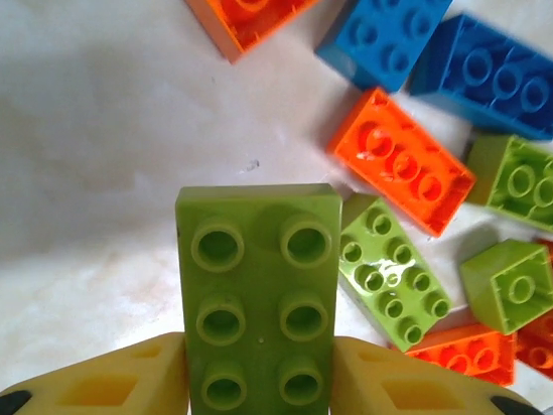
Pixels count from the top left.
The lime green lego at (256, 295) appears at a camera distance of 77 millimetres.
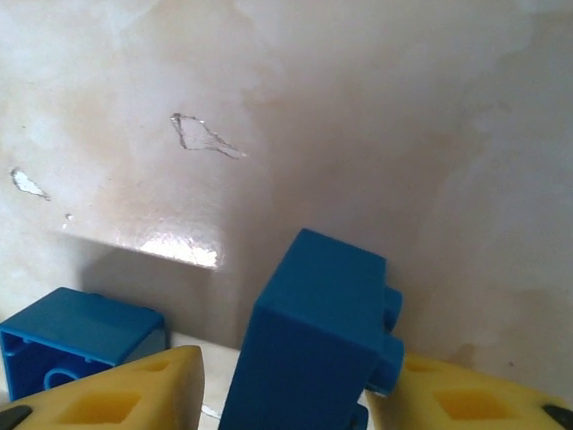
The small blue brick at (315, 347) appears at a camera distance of 58 millimetres.
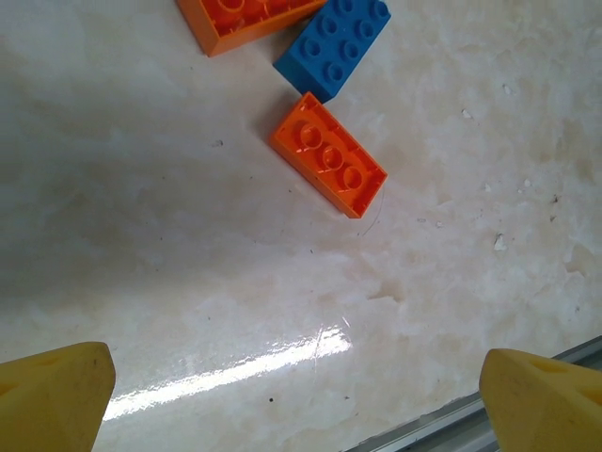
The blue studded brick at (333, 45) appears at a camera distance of 184 millimetres.
